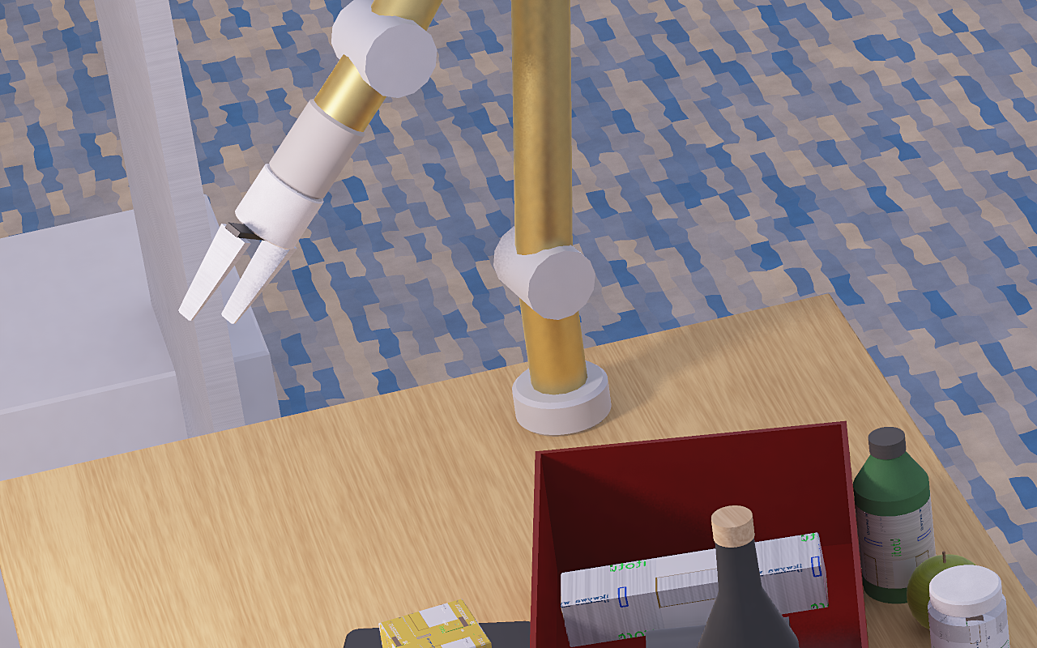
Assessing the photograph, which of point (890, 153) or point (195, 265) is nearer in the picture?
point (195, 265)

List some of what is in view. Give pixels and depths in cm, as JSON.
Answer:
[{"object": "bottle", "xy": [892, 516], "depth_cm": 351.8}, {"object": "jar", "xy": [967, 609], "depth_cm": 336.2}]

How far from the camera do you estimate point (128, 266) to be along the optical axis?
16.558 ft

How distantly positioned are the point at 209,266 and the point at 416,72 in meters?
0.24

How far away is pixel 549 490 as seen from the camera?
362.3 centimetres

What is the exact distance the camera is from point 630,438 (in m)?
3.85

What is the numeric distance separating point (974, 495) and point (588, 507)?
1.44 m

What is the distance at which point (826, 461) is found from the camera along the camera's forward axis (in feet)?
11.82

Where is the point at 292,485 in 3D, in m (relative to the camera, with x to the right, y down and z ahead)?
(-0.200, 0.144, 3.847)

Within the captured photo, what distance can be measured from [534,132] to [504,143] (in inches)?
86.50

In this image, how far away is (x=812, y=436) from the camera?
359.2cm

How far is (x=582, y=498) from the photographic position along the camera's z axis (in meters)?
3.63

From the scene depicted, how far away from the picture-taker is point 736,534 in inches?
123.14

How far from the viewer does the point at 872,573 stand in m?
3.56

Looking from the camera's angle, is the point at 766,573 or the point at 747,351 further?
the point at 747,351

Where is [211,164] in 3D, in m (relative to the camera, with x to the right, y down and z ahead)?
(-0.425, -0.220, 5.993)

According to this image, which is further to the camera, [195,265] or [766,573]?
[195,265]

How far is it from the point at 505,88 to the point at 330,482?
90.44 inches
